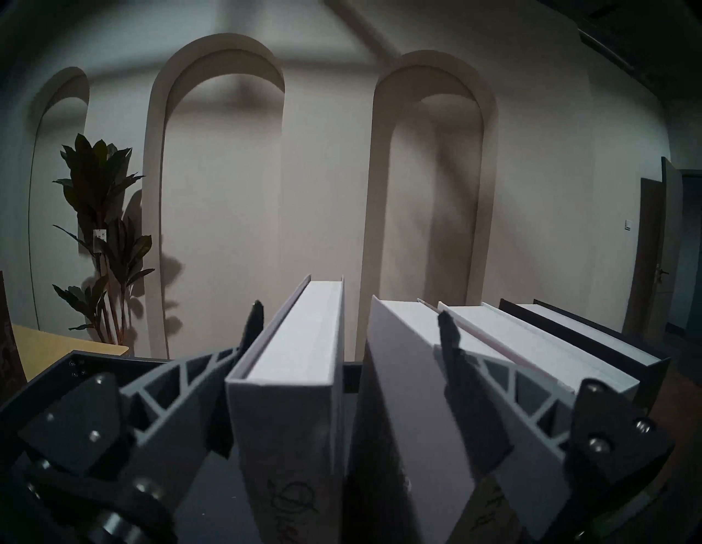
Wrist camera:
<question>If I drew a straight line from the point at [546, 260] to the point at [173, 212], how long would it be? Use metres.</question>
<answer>That's roughly 2.46m.</answer>
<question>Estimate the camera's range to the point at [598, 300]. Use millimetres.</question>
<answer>1989mm or so.</answer>
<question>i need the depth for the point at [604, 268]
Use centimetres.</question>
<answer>195cm or so.</answer>
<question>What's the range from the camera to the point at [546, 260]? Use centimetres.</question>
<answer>About 166cm.</answer>
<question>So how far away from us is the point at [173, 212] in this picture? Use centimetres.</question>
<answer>The camera is 159cm from the point at [173, 212].</answer>
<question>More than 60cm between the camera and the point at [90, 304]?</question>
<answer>yep</answer>
